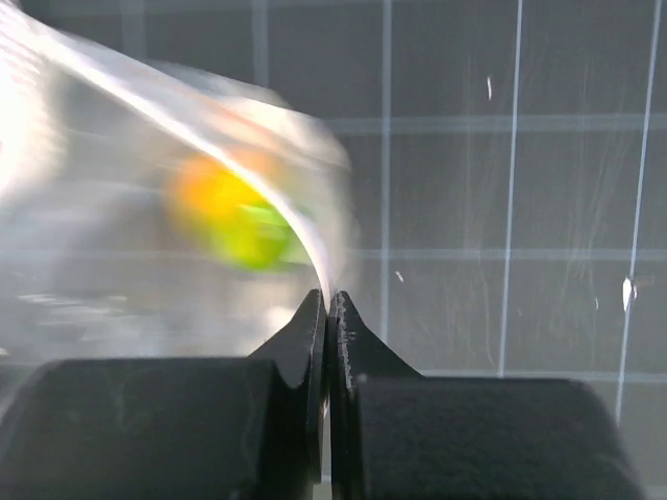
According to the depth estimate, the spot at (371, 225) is thirty-five centimetres from the camera.
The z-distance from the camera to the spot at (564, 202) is thirty-four centimetres.
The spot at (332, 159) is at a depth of thirty-five centimetres.
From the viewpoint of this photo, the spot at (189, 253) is thirty-seven centimetres away.
